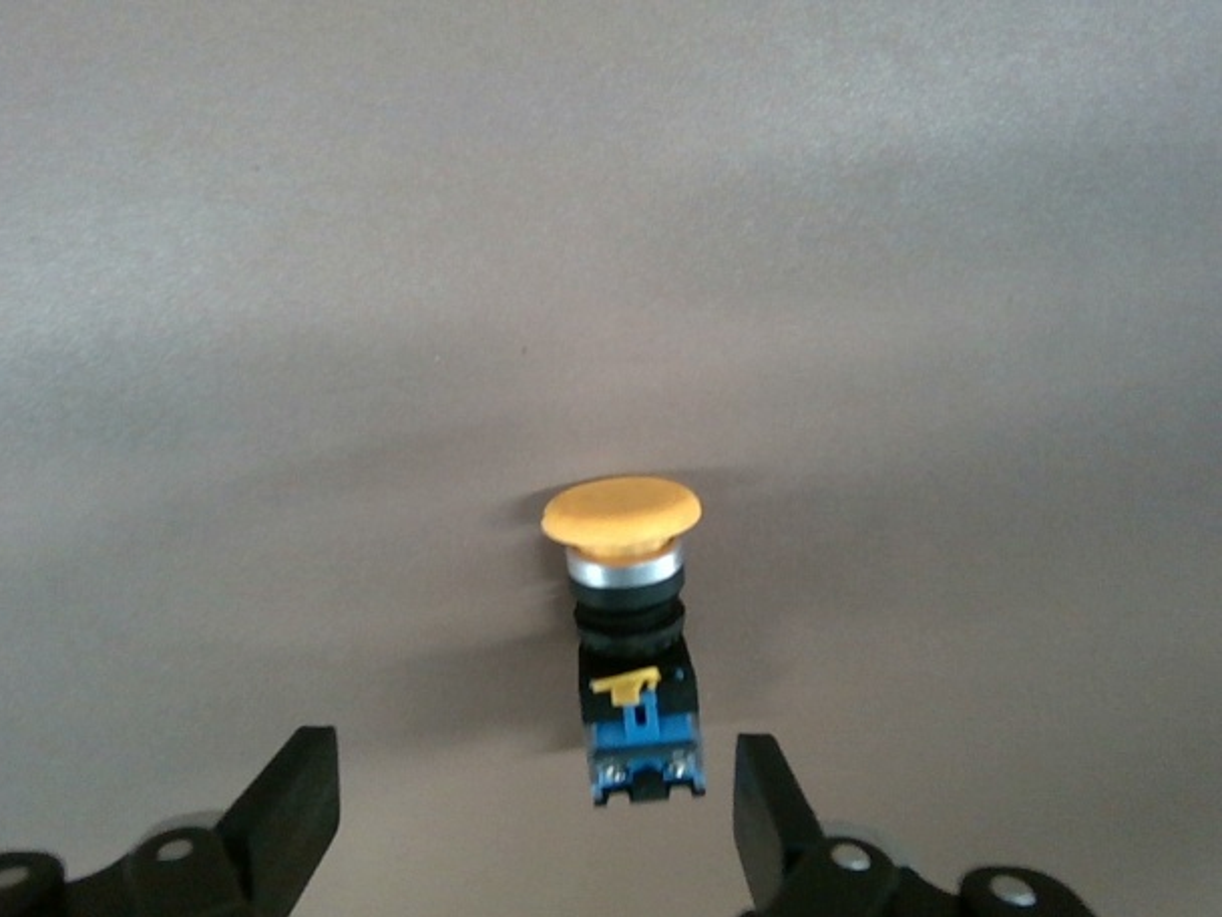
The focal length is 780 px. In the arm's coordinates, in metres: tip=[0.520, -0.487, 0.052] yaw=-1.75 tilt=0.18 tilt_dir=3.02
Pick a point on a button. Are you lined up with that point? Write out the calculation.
Button: pixel (628, 634)
Where the gripper would land: (546, 654)
Error right in the image ≈ 0.022 m
Error up in the image ≈ 0.019 m
Image right, in the arm's axes = (cos(yaw), sin(yaw)) = (cos(-1.75), sin(-1.75)) = (-0.178, -0.984)
Image up, in the arm's axes = (-sin(yaw), cos(yaw)) = (0.984, -0.178)
Move = error right * image right + error up * image up = 0.022 * (-0.178, -0.984) + 0.019 * (0.984, -0.178) = (0.015, -0.025) m
Goal = tip + move = (0.520, -0.487) + (0.015, -0.025) = (0.535, -0.512) m
Distance to move = sqrt(0.015^2 + (-0.025)^2) = 0.029 m
Lined up (within 0.02 m)? 0.029 >= 0.02, so no
